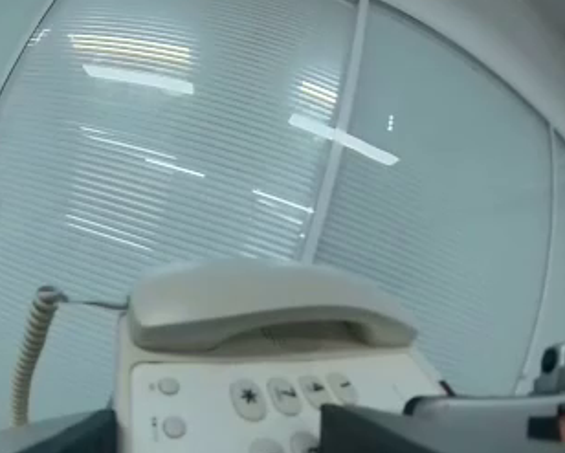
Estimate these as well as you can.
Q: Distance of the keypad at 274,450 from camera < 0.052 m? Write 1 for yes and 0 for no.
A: 0
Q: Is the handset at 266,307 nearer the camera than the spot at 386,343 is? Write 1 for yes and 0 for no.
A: 1
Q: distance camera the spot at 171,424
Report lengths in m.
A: 0.07 m
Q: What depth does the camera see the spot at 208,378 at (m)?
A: 0.09 m
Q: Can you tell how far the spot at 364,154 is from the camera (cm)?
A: 93 cm
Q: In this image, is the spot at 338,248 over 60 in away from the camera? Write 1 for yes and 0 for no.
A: 0
